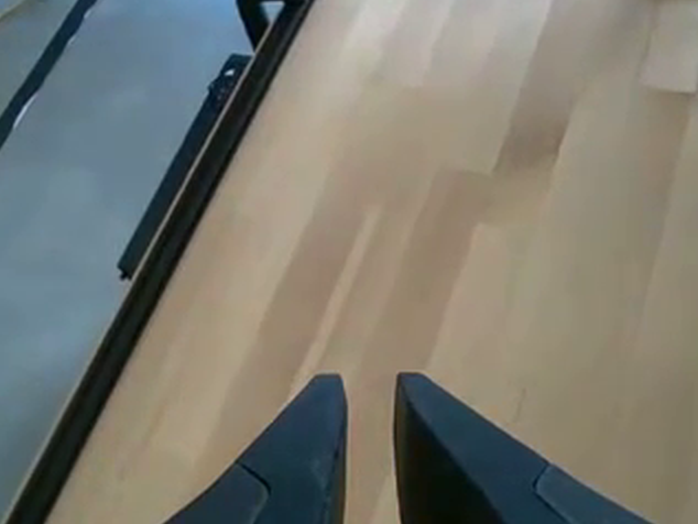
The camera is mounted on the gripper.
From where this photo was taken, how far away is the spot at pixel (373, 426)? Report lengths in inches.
Approx. 21.2 in.
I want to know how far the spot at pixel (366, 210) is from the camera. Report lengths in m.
Approx. 0.636 m.
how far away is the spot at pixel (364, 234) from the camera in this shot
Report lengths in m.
Approx. 0.623 m.
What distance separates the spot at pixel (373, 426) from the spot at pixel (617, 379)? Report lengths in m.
Approx. 0.180 m.
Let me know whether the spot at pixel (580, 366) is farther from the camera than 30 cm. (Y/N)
Y.
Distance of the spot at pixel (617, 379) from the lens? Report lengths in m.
Approx. 0.527 m.
